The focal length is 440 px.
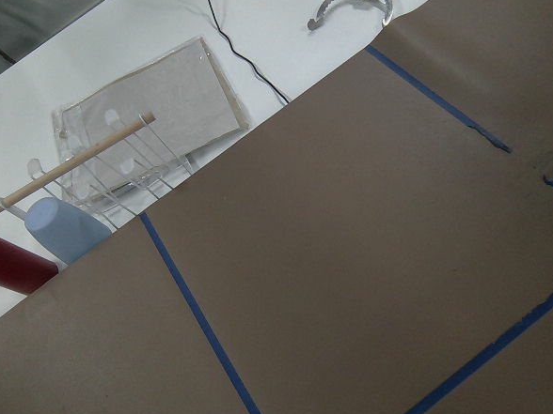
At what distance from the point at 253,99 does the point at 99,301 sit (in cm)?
43.1

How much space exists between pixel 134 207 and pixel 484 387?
0.589 meters

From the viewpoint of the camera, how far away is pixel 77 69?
3.184 ft

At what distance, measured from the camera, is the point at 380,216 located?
1.690 feet

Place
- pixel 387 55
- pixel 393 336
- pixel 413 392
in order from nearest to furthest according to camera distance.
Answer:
1. pixel 413 392
2. pixel 393 336
3. pixel 387 55

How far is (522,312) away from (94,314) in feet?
1.628

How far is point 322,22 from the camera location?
831mm

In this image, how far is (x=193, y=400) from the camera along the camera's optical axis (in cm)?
48.1

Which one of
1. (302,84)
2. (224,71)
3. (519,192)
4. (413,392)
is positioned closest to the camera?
(413,392)

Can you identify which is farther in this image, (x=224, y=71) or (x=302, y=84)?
(x=224, y=71)

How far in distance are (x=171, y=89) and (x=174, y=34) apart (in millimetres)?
165

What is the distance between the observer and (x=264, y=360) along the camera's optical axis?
0.479 meters

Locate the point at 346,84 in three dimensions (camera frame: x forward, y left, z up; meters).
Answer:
(0.615, -0.098, 0.173)

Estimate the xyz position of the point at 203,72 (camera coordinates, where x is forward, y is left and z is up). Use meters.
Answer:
(0.846, 0.140, 0.259)

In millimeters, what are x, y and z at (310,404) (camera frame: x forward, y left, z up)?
(446, -35, -202)

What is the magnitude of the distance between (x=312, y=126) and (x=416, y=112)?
13.6cm

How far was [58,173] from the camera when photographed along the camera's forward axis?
612 mm

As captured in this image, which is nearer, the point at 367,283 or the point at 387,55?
the point at 367,283

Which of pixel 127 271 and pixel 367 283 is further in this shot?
pixel 127 271

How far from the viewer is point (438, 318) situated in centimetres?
44.8

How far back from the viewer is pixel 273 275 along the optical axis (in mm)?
520

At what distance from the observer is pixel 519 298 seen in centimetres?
43.5

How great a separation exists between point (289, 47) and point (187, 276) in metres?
0.496
